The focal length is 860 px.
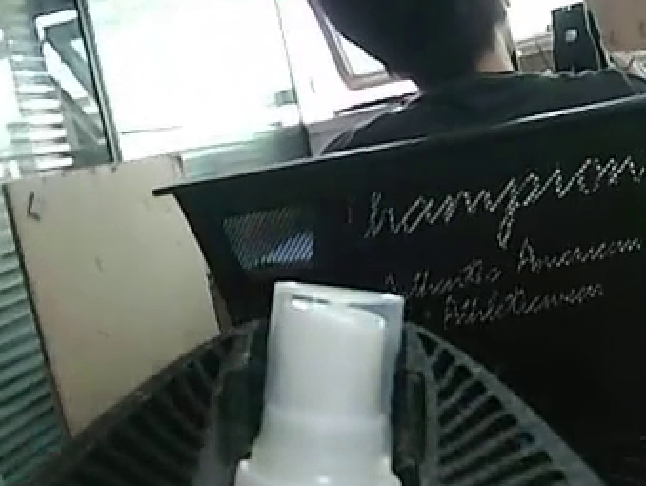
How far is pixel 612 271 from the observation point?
0.642m

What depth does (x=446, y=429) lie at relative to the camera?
10.8 cm

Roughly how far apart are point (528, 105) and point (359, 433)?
28.47 inches

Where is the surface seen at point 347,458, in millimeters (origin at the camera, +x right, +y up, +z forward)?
(4, -32, 128)

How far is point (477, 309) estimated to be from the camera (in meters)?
0.671

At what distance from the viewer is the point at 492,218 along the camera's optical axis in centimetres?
63.7

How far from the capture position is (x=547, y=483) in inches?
3.81

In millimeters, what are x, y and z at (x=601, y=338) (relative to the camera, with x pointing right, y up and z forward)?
(216, -74, 664)

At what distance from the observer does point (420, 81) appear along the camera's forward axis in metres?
0.896

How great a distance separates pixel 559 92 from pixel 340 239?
297 mm

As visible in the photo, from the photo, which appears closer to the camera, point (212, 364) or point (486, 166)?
point (212, 364)

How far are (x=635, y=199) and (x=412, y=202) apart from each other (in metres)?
0.162

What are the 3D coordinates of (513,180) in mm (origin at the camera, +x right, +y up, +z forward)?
(139, 46, 622)

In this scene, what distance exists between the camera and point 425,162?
0.625 metres

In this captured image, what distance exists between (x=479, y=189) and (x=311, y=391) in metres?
0.518

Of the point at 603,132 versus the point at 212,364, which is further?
the point at 603,132

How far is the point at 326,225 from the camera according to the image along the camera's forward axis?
0.660m

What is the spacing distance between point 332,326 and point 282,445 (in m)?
0.019

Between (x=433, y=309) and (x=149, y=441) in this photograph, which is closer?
(x=149, y=441)

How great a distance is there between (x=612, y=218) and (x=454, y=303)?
0.136 metres

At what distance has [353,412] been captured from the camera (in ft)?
0.420
